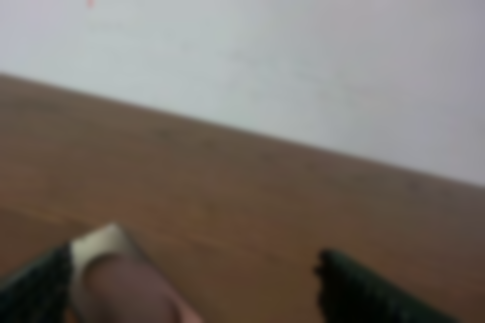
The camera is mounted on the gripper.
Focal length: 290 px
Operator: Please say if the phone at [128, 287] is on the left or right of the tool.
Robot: Going by the photo, left.
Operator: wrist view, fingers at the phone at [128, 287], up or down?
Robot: Shift down, then it points at the phone at [128, 287].
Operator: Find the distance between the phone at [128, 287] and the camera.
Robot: The camera is 24.9 cm from the phone at [128, 287].
